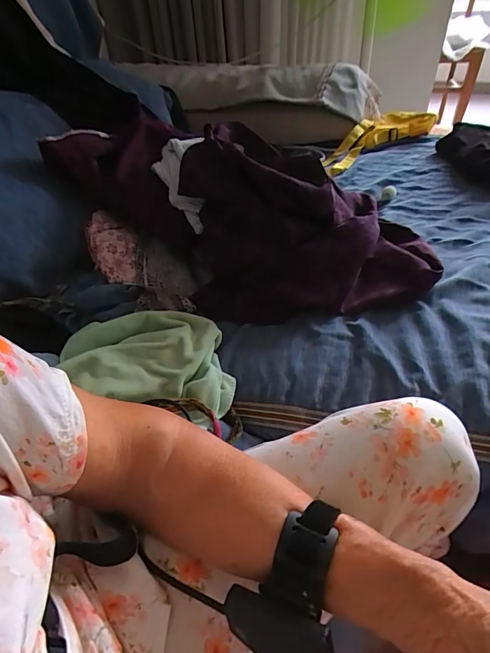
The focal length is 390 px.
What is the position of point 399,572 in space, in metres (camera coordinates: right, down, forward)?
(0.093, 0.148, 0.232)

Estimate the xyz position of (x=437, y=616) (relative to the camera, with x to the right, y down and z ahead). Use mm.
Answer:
(107, 161, 213)

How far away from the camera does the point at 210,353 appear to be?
1.574 feet

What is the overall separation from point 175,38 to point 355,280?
4.099 feet

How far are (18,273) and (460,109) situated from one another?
247.2cm

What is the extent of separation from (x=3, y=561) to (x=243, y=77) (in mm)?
1114

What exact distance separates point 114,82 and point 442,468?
3.133 feet

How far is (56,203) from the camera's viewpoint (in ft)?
2.049

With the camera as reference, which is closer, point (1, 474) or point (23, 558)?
point (23, 558)

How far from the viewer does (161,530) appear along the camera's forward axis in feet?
0.984

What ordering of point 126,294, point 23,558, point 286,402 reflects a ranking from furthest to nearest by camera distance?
point 126,294, point 286,402, point 23,558

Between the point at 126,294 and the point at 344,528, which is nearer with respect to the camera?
the point at 344,528

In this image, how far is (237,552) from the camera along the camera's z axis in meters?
0.275

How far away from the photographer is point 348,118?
3.170ft

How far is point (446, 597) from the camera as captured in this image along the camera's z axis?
0.216 meters

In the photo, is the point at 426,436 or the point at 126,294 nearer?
the point at 426,436

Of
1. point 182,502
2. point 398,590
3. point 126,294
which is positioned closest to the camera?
point 398,590

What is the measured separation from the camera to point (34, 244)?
59.3 cm

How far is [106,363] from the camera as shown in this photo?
0.455 m

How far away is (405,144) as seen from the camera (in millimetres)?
954

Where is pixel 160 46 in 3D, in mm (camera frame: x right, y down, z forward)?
(-300, -996, 1371)

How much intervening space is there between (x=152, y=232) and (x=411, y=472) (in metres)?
0.527

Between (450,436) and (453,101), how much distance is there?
2530 mm
